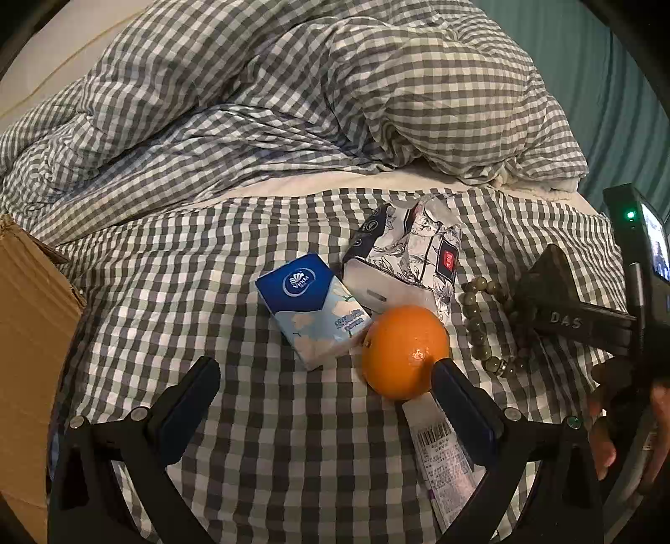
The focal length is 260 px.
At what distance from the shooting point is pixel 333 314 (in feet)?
0.54

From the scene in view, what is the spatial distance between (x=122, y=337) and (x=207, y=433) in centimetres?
12.0

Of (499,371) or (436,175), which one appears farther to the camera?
(436,175)

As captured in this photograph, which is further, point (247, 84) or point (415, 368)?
point (247, 84)

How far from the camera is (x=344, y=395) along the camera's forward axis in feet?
0.49

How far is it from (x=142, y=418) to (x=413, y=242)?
196 millimetres

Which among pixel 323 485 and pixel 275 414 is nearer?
pixel 323 485

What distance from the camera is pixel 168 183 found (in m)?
0.27

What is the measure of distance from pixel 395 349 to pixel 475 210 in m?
0.21

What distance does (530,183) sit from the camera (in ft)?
0.95

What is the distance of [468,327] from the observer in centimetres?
17.6

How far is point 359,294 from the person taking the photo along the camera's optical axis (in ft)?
0.58

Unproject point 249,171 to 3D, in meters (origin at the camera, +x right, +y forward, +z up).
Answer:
(-0.099, 0.300, 0.148)

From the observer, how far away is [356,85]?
20.5 cm

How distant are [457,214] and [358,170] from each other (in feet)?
0.47

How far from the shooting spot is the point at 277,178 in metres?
0.32

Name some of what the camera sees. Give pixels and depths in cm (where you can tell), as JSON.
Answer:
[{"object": "cardboard box", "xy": [29, 334]}, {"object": "blue tissue pack", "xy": [312, 307], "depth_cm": 16.7}, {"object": "bed", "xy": [201, 268], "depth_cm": 21.3}, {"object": "orange", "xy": [404, 351], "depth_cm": 12.5}]

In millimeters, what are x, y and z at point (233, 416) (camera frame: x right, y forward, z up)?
(-58, 140, -82)
